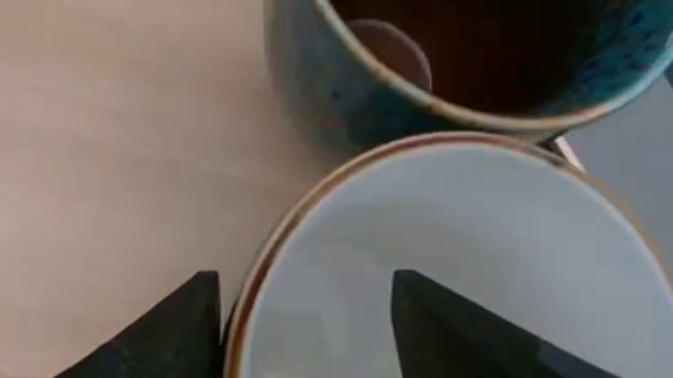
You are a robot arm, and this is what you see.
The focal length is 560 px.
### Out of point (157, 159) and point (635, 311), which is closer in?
Point (635, 311).

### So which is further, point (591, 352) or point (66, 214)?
Point (66, 214).

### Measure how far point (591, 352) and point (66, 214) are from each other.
7.1 in.

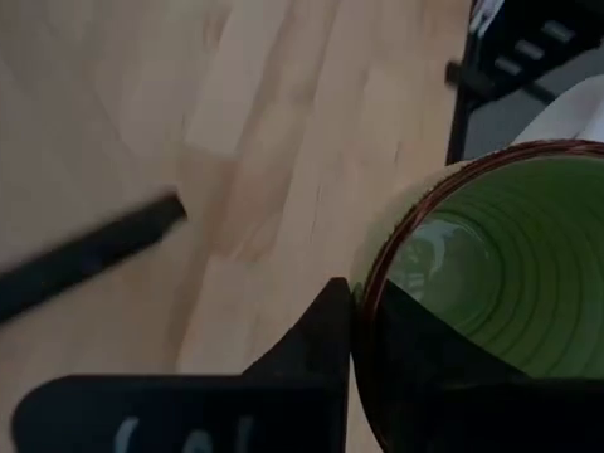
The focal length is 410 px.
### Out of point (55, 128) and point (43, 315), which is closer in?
Point (55, 128).

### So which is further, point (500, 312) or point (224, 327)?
Point (224, 327).

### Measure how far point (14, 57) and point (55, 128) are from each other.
1.3 in.

